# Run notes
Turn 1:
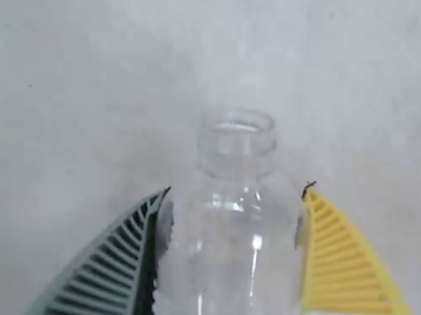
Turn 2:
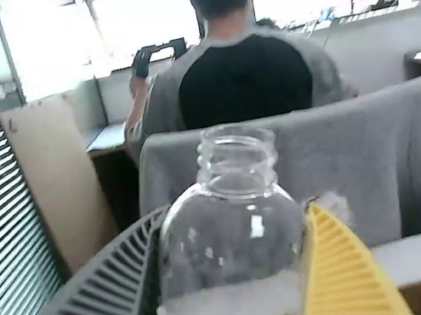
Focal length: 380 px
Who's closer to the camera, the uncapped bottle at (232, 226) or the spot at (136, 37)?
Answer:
The uncapped bottle at (232, 226), by the look of it.
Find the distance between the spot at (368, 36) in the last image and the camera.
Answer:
It's roughly 236.9cm from the lens.
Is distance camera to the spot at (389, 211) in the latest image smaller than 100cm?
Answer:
Yes
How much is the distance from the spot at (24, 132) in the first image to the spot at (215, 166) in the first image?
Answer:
It's about 7.9cm.
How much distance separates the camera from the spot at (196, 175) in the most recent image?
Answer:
The depth is 52.6cm.
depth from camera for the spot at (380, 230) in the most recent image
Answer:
53.2cm, roughly.
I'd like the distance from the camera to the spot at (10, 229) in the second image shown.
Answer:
Approximately 110.9cm.
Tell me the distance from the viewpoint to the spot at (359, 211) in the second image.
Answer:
It's roughly 52.3cm from the lens.
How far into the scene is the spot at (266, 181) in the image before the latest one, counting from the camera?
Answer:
Roughly 14.3cm from the viewpoint.
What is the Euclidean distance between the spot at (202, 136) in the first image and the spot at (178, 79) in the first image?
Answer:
Estimated: 2.4cm.
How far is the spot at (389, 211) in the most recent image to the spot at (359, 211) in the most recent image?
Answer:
That's roughly 4.6cm.
